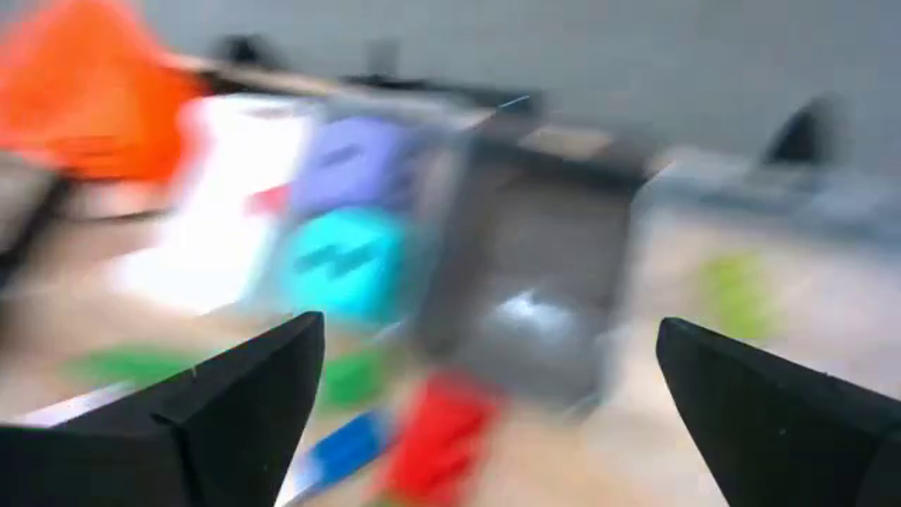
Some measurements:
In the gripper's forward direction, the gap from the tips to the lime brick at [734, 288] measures 21.0 cm.
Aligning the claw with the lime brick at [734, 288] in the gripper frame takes 19.7 cm to the right and 8.4 cm down.
